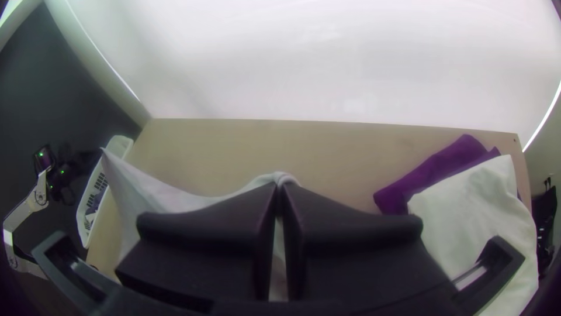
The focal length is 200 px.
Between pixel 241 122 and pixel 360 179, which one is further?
pixel 241 122

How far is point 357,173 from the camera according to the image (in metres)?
0.317

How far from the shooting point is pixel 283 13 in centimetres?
36.2

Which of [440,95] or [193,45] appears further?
[193,45]

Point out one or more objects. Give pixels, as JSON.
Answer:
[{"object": "pale folded cloth", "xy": [473, 216]}]

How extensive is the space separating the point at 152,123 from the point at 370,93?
2.603 feet

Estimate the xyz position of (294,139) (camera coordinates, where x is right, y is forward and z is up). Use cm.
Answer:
(2.7, 40.9, -1.1)

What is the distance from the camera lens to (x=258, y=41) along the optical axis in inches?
17.35

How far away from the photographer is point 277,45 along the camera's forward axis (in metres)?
0.433

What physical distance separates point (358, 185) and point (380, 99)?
0.251m

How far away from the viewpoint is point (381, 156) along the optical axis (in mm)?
319

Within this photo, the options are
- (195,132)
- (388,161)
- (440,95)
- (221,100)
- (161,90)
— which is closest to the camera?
(388,161)

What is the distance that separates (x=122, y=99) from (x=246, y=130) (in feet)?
4.366

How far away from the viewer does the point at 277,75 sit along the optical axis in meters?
0.508

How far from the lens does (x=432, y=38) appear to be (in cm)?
27.7

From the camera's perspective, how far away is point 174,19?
1.457 feet

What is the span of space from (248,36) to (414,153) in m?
0.435

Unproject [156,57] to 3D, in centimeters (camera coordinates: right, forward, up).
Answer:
(-46.1, 60.3, 28.4)
